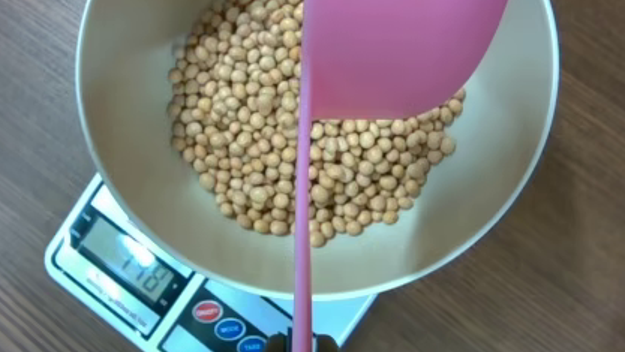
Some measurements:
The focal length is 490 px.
Is it point (266, 187) or point (564, 258) that's farther from the camera? Use a full sentence.
Given point (266, 187) and point (564, 258), the farther one from the lens is point (564, 258).
Give me the depth of point (616, 80). Answer in m. Roughly is fine. Tell me briefly.
The z-distance from the camera to point (616, 80) is 0.27 m.
Distance of point (477, 216) from the lens? Answer in m. Roughly is fine. Tell me briefly.
Judging by eye, point (477, 216) is 0.17 m from the camera.
Quick one: depth of point (571, 349)? Answer in m. Roughly is fine. Use a full sentence.
Relative to the camera, point (571, 349) sits at a depth of 0.25 m.
How far away does point (161, 285) sit from the point where this was shot? Answer in m. Roughly is fine. Tell me briefly.
Point (161, 285) has a depth from the camera of 0.24 m.
